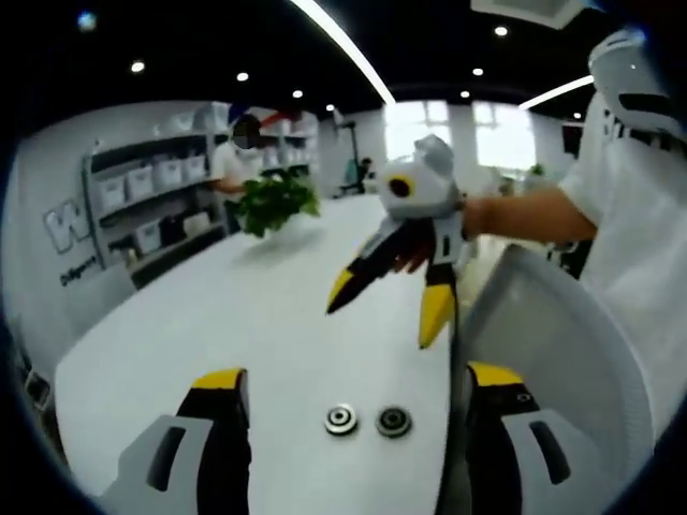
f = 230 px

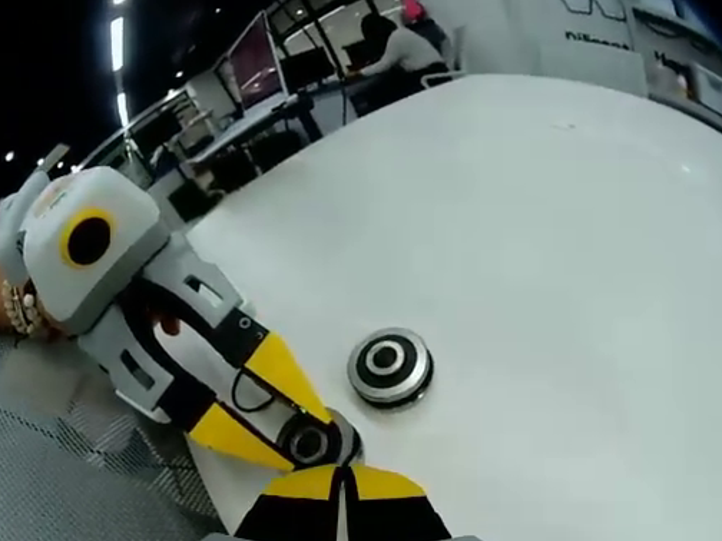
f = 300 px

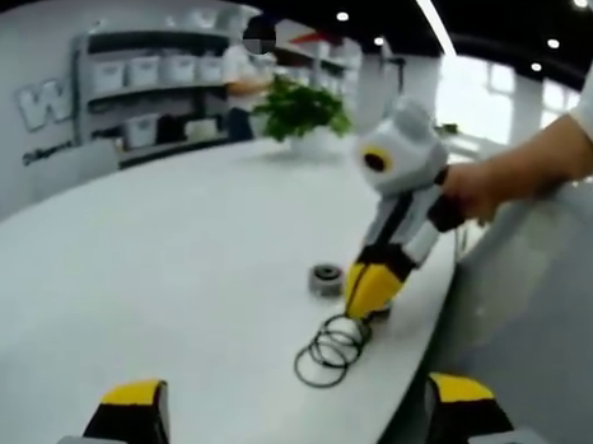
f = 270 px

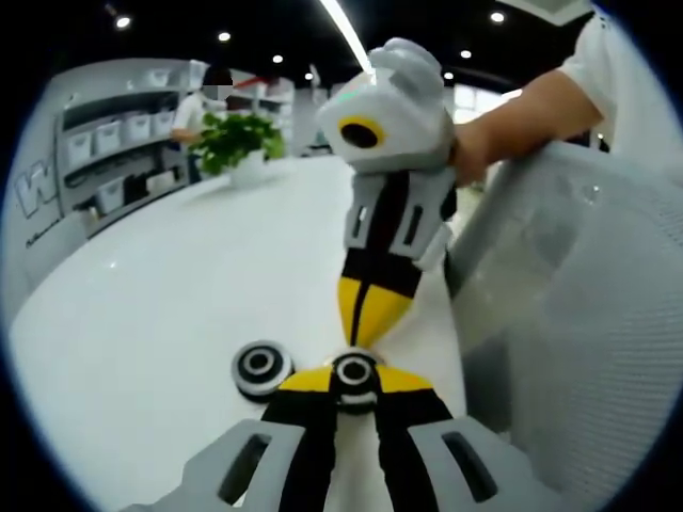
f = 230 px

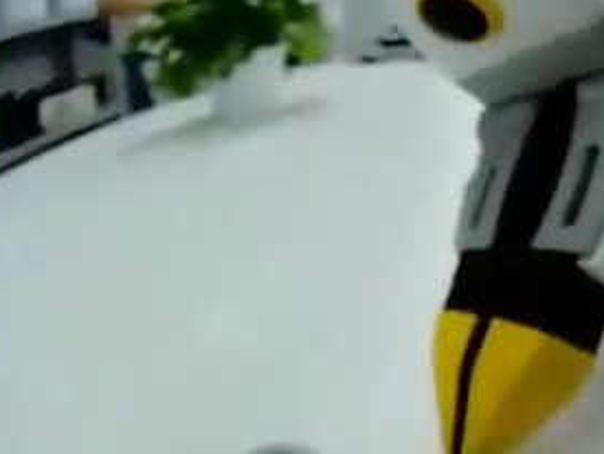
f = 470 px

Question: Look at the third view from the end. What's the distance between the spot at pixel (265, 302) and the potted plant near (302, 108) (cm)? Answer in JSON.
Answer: {"estimate_cm": 77.2}

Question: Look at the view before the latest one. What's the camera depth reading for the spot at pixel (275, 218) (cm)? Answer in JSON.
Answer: {"estimate_cm": 41.2}

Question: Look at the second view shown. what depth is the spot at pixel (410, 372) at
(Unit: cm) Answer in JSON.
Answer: {"estimate_cm": 13.4}

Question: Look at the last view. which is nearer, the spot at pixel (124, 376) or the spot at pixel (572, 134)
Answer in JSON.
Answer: {"estimate": "spot at pixel (572, 134)"}

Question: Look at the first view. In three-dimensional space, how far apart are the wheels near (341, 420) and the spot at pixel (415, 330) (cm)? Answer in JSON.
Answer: {"estimate_cm": 21.5}

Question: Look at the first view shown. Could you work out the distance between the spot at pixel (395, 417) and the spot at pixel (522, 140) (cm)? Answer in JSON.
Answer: {"estimate_cm": 549.7}

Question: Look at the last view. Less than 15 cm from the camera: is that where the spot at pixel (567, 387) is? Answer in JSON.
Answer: {"estimate": true}

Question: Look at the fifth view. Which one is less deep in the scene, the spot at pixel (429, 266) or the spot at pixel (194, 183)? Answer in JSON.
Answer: {"estimate": "spot at pixel (429, 266)"}

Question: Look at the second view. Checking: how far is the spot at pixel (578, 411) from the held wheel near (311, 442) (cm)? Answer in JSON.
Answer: {"estimate_cm": 12.8}

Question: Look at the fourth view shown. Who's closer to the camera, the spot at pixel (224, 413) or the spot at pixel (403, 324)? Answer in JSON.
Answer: {"estimate": "spot at pixel (224, 413)"}

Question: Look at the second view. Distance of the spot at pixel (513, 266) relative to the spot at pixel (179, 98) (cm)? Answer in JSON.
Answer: {"estimate_cm": 584.7}

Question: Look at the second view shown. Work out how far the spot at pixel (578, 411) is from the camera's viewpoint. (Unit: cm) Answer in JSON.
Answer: {"estimate_cm": 10.4}

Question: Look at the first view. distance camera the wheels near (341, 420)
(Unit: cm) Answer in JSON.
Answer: {"estimate_cm": 22.9}

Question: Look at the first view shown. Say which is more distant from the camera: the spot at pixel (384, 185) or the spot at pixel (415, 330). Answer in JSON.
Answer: {"estimate": "spot at pixel (415, 330)"}

